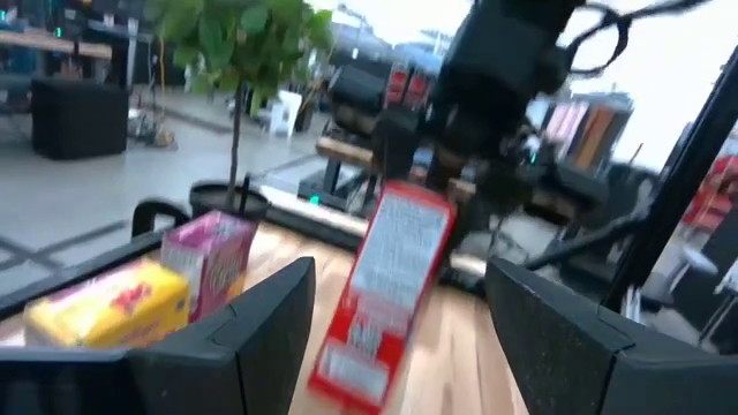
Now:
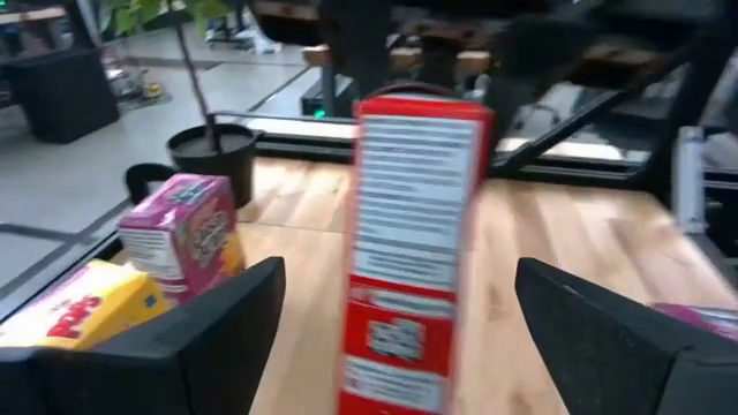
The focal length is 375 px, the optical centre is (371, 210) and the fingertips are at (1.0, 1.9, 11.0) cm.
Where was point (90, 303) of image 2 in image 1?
[144, 290]
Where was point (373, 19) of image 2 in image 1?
[408, 139]
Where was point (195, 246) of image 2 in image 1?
[215, 274]
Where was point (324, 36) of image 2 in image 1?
[374, 143]
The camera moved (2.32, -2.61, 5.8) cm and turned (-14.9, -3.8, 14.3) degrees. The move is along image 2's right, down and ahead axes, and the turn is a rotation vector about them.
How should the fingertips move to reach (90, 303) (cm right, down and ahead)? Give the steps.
In image 1: (144, 290)
Lens distortion: small
Without the rotation = (144, 290) rotated by (14.9, 3.8, -14.3) degrees = (197, 238)
Shift in x = 197 - 90 = 107 px
Pixels from centre = 197 - 371 = -174 px
Depth = (focal length * move right - pixels from centre * move ahead) / shift = (375 * 2.32 - (-174) * 5.8) / 107 = (870 - (-1009.2)) / 107 = 1879.2 / 107 = 17.6 cm
Right of the camera ≈ -13.4 cm
Down from the camera ≈ 4.4 cm
Offset = (right, down, depth) - fingertips = (-13.4, 4.4, 17.6) - (1.0, 1.9, 11.0) = (-14.4, 2.5, 6.6) cm
Between the fingers? no
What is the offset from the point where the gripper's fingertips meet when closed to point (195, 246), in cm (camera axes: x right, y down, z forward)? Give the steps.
In image 1: (215, 274)
Lens distortion: small
Without the rotation = (215, 274) rotated by (14.9, 3.8, -14.3) degrees = (254, 208)
Shift in x = 254 - 195 = 59 px
Pixels from centre = 254 - 371 = -117 px
Depth = (focal length * move right - pixels from centre * move ahead) / shift = (375 * 2.32 - (-117) * 5.8) / 59 = (870 - (-678.6)) / 59 = 1548.6 / 59 = 26.2 cm
Right of the camera = (x - centre x) * depth / focal length = (195 - 371) * 26.2 / 375 = -12.3 cm
Down from the camera = (y - centre y) * depth / focal length = (246 - 210) * 26.2 / 375 = 2.5 cm
Offset = (right, down, depth) - fingertips = (-12.3, 2.5, 26.2) - (1.0, 1.9, 11.0) = (-13.3, 0.6, 15.2) cm
Between the fingers? no
